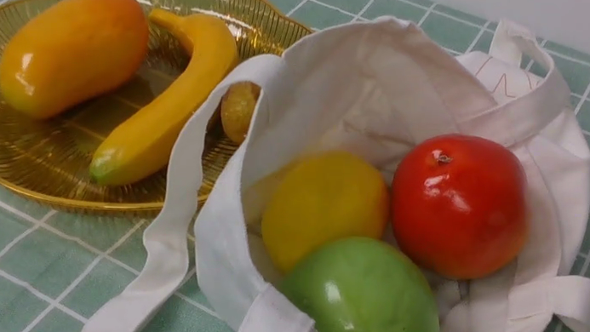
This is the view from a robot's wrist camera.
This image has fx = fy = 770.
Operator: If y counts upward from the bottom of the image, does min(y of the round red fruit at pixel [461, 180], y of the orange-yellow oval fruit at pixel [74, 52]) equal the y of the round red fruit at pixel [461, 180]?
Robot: yes
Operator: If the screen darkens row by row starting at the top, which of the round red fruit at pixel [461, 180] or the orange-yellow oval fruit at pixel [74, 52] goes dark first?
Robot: the orange-yellow oval fruit
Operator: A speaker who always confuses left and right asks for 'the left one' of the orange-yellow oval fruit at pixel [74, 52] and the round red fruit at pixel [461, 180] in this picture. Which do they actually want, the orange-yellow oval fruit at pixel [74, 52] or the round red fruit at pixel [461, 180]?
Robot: the round red fruit
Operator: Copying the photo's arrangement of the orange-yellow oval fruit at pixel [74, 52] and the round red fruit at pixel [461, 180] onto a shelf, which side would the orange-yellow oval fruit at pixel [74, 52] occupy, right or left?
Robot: left
